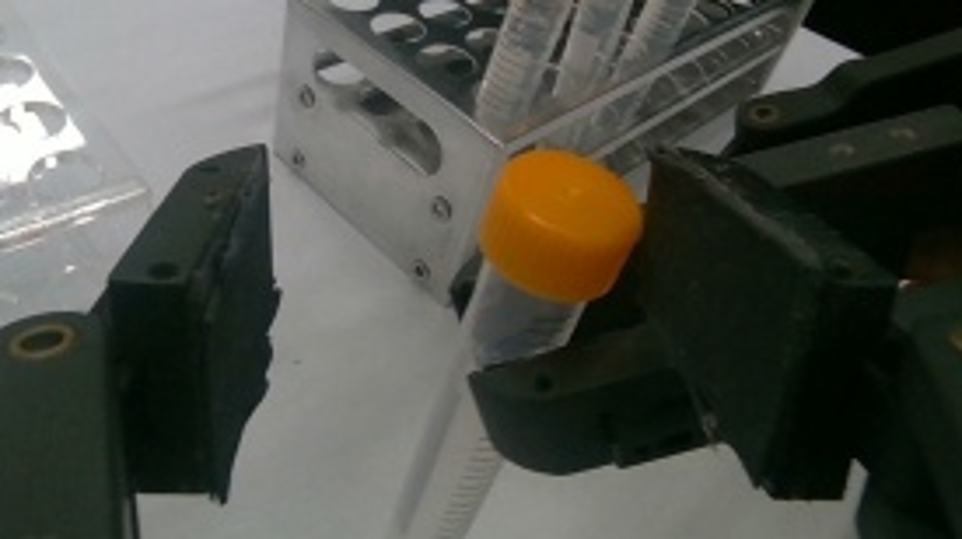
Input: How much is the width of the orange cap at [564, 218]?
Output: ~19 millimetres
